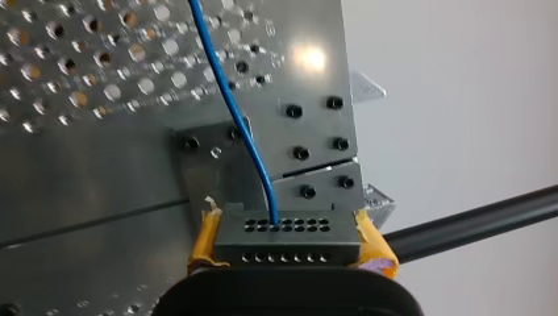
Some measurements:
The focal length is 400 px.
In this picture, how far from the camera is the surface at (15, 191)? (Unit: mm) 242 mm
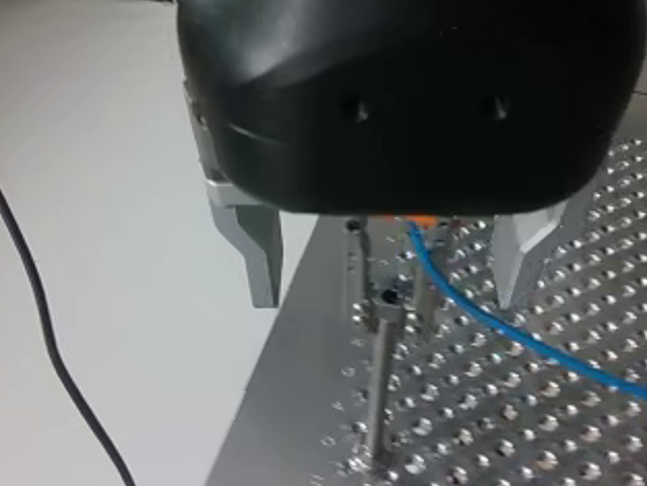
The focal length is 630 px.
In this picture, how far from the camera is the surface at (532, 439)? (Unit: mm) 306 mm
